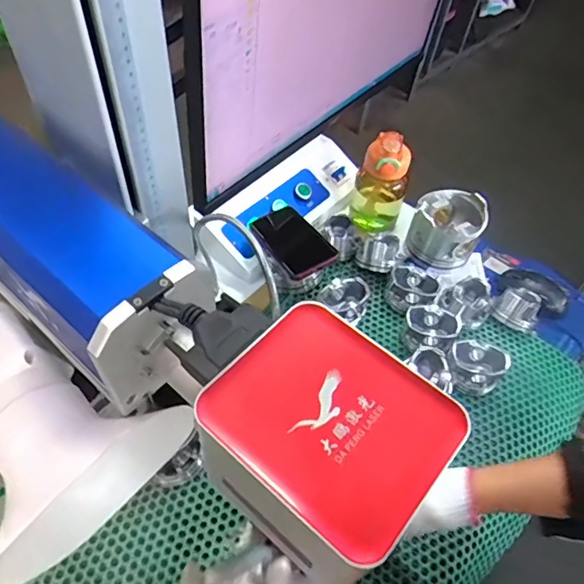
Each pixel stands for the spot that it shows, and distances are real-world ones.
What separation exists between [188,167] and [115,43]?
0.151 metres

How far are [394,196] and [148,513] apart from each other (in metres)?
0.636

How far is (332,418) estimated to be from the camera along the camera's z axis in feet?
0.855

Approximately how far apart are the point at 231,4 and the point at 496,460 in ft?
1.972

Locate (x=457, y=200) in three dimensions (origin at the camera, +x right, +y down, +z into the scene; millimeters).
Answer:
(283, -156, 860)

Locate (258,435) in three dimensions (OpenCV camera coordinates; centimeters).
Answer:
(-1.6, 7.1, 24.8)

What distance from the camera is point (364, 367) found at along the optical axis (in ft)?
0.909

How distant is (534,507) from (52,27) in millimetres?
545

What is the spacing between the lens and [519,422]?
0.685m

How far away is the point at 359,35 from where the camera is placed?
96.1cm

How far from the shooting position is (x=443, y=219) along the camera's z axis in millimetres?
877

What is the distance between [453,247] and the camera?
32.24 inches

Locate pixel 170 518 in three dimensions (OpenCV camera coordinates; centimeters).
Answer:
(-13.7, 25.5, 56.3)

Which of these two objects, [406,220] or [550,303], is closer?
[550,303]

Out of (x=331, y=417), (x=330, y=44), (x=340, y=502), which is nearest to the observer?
(x=340, y=502)

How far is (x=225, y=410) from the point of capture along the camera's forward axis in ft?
0.834

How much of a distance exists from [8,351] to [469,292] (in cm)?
62.5

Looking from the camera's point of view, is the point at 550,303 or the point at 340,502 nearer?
the point at 340,502

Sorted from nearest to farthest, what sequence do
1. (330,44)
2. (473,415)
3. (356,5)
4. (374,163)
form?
(473,415)
(374,163)
(356,5)
(330,44)

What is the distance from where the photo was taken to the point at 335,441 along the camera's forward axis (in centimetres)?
25.3

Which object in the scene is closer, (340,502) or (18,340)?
(340,502)

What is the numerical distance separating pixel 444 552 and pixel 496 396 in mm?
229

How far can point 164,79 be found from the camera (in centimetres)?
41.6
